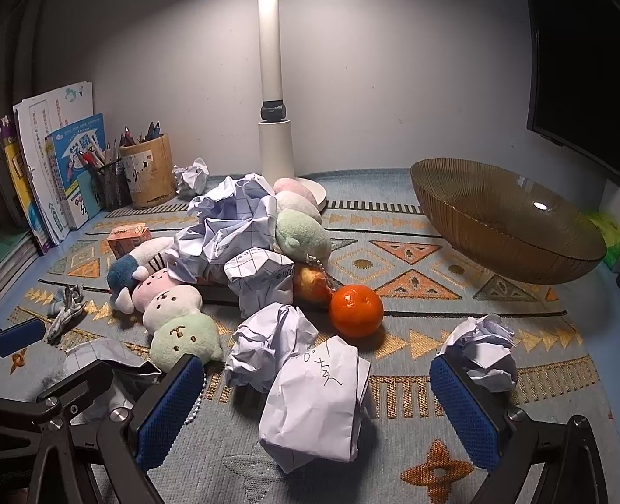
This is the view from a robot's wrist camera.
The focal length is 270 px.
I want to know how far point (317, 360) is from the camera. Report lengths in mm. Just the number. 115
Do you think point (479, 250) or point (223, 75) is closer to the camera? point (479, 250)
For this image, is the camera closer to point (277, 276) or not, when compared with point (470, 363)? no
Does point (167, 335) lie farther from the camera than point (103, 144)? no
